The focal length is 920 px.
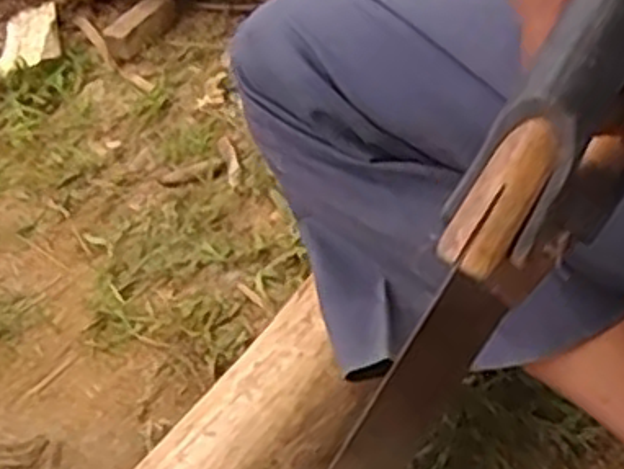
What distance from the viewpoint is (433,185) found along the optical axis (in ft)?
1.585

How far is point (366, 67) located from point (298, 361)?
17.1cm

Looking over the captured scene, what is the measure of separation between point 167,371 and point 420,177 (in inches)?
12.29

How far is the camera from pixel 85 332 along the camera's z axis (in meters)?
0.747

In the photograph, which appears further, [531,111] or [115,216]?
[115,216]

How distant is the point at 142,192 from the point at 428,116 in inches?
16.99

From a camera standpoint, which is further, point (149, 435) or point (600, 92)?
point (149, 435)

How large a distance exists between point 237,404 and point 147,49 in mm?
559

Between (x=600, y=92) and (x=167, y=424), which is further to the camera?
(x=167, y=424)

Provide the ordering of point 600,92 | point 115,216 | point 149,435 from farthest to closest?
point 115,216
point 149,435
point 600,92

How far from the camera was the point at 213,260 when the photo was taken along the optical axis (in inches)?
31.00

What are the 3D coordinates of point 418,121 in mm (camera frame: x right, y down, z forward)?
(57, -60, 482)

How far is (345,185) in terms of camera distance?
1.673 feet

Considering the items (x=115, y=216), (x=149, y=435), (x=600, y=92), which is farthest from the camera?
(x=115, y=216)

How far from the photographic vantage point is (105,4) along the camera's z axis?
40.27 inches

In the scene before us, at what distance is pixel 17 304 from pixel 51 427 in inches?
5.14

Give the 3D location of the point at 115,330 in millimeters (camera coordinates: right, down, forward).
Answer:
(-156, 75, 744)

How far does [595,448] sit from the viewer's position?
0.637 meters

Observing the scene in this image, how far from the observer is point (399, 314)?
528mm

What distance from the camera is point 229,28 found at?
99.6 cm

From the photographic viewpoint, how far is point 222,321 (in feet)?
2.434

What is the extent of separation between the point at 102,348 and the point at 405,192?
13.48 inches

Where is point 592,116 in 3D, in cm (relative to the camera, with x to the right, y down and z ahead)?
(9.2, -3.9, 29.7)
